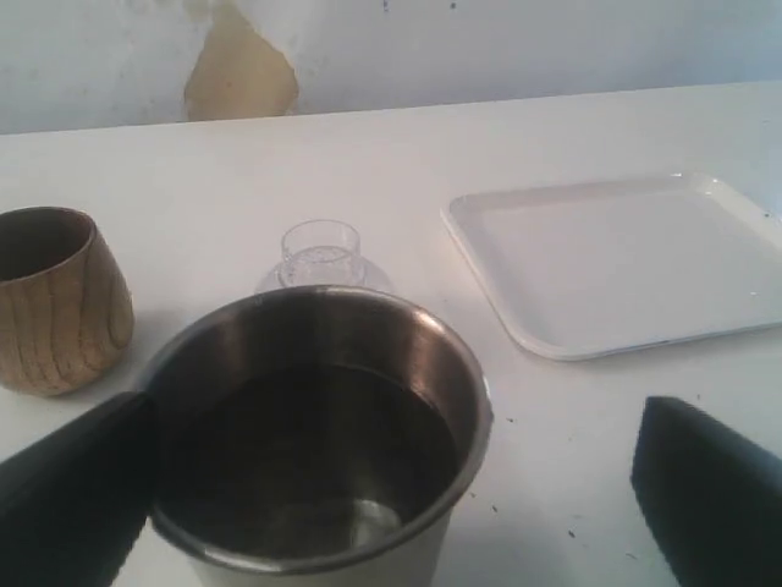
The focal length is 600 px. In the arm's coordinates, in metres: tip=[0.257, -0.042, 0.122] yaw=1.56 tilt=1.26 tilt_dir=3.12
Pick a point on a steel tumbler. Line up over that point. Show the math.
Steel tumbler: pixel (319, 442)
Spot straight below the gripper: below the picture
Error right in the picture ~ -0.022 m
Error up in the picture ~ 0.043 m
Picture right, in the arm's axes = (cos(yaw), sin(yaw)) = (cos(1.56), sin(1.56)) = (0.011, 1.000)
Picture up, in the arm's axes = (-sin(yaw), cos(yaw)) = (-1.000, 0.011)
Move = error right * picture right + error up * picture up = -0.022 * (0.011, 1.000) + 0.043 * (-1.000, 0.011) = (-0.043, -0.022) m
Goal = tip + move = (0.257, -0.042) + (-0.043, -0.022) = (0.214, -0.064) m
Length of the move = sqrt((-0.043)**2 + (-0.022)**2) = 0.048 m
Lined up before the move (within 0.02 m)? 0.048 >= 0.02, so no
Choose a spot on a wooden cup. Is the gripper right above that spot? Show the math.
Wooden cup: pixel (55, 300)
Spot straight below the gripper: below the picture
Error right in the picture ~ -0.149 m
Error up in the picture ~ 0.130 m
Picture right, in the arm's axes = (cos(yaw), sin(yaw)) = (cos(1.56), sin(1.56)) = (0.011, 1.000)
Picture up, in the arm's axes = (-sin(yaw), cos(yaw)) = (-1.000, 0.011)
Move = error right * picture right + error up * picture up = -0.149 * (0.011, 1.000) + 0.130 * (-1.000, 0.011) = (-0.132, -0.148) m
Goal = tip + move = (0.257, -0.042) + (-0.132, -0.148) = (0.125, -0.190) m
Length of the move = sqrt((-0.132)**2 + (-0.148)**2) = 0.198 m
Lined up (within 0.02 m)? 0.198 >= 0.02, so no
